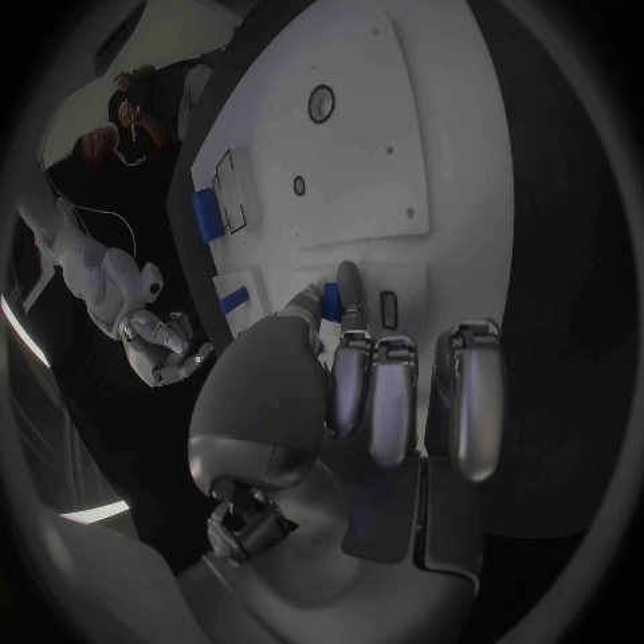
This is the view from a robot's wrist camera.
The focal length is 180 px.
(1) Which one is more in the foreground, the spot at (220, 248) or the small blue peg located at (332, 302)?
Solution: The small blue peg located at (332, 302)
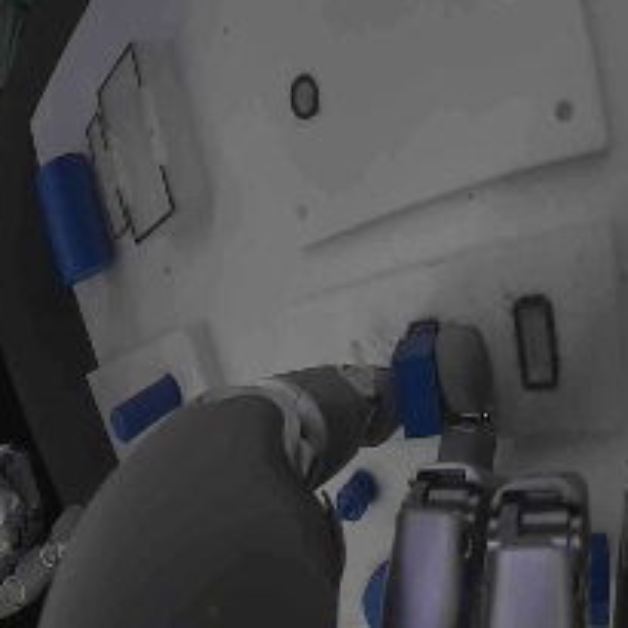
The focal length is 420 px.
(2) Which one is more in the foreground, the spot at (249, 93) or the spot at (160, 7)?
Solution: The spot at (249, 93)
